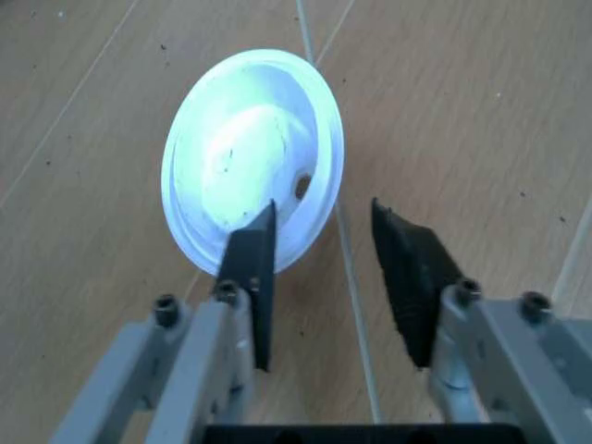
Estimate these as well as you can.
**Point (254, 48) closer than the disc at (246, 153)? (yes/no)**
No

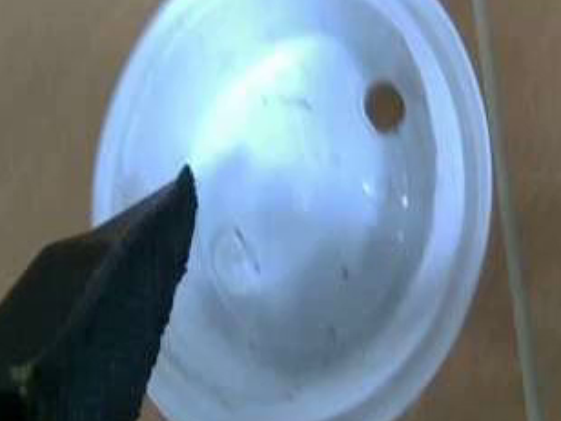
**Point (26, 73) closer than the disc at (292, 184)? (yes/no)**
No

